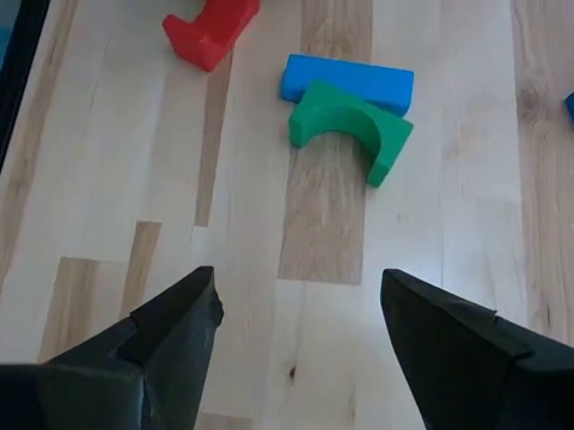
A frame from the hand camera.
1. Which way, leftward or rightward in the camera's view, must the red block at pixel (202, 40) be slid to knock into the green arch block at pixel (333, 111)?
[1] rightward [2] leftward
[1] rightward
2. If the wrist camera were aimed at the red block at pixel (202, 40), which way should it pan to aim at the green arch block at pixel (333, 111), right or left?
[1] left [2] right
[2] right
